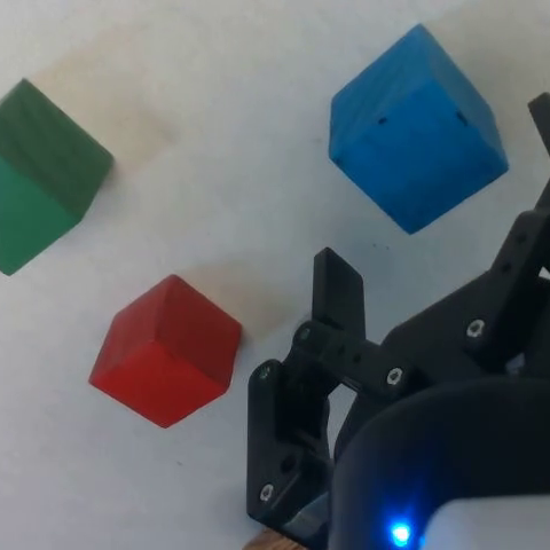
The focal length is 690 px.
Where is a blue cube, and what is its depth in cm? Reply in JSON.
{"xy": [414, 138], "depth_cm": 25.3}
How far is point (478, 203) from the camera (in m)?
0.331
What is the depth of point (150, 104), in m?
0.301
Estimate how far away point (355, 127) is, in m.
0.259
